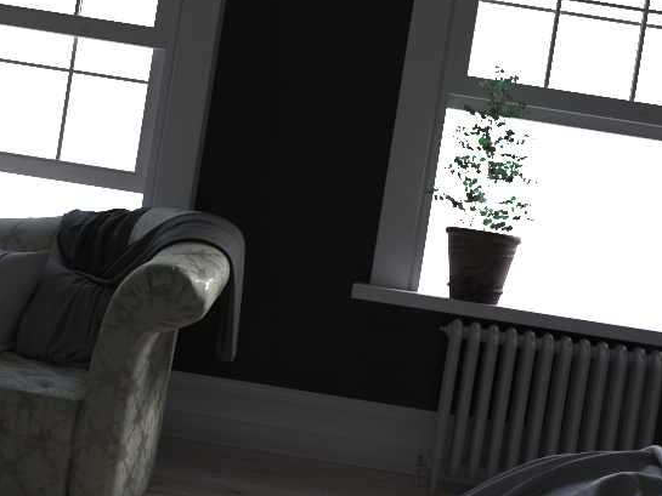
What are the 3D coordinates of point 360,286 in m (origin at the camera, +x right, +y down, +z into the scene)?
(0.14, 0.18, 5.11)

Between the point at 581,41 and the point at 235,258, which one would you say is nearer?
the point at 235,258

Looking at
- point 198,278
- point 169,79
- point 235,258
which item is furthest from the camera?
point 169,79

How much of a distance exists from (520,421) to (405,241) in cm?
103

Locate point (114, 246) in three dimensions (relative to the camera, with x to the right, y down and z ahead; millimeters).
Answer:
(-913, -5, 4614)

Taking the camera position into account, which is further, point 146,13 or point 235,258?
point 146,13

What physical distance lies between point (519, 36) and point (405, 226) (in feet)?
3.58

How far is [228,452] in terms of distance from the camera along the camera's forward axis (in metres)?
5.25

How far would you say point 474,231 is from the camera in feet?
16.5

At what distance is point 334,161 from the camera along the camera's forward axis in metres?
5.41

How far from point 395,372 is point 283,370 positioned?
56 centimetres

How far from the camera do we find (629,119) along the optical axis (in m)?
5.21

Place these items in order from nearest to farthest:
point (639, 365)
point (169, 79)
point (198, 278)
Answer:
point (198, 278) < point (639, 365) < point (169, 79)

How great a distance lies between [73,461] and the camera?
12.5ft

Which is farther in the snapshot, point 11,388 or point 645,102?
point 645,102

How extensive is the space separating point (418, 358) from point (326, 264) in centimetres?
66

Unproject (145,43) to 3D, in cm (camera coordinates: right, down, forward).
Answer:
(-91, -101, 535)

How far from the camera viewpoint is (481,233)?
5016 mm

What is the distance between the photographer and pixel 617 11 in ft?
17.2

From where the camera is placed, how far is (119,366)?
12.4ft

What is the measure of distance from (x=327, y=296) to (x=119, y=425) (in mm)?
1816

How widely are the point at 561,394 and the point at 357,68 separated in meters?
1.89

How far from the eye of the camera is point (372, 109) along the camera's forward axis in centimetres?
540
